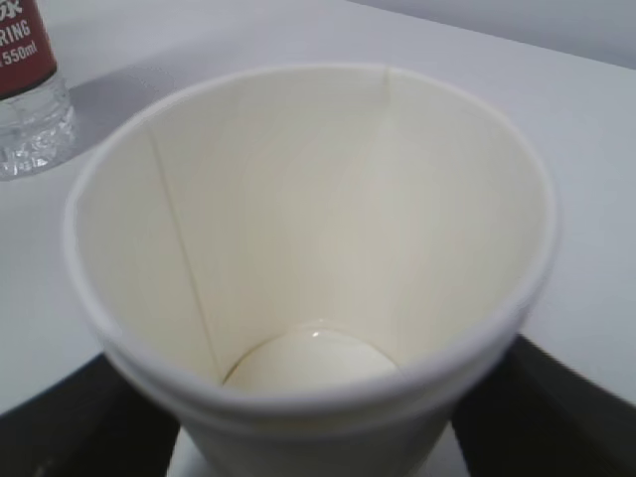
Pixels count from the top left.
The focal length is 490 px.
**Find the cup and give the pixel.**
(313, 268)

